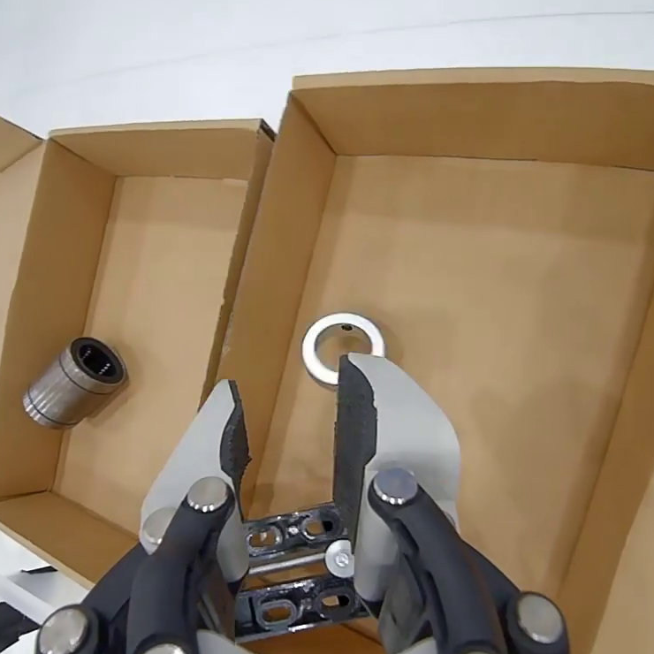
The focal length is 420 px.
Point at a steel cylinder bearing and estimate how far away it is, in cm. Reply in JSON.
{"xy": [75, 381], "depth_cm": 32.2}
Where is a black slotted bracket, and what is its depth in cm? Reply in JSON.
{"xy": [302, 609], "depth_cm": 21.7}
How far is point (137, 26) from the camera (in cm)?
46.7
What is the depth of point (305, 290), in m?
0.289
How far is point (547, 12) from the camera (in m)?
0.248
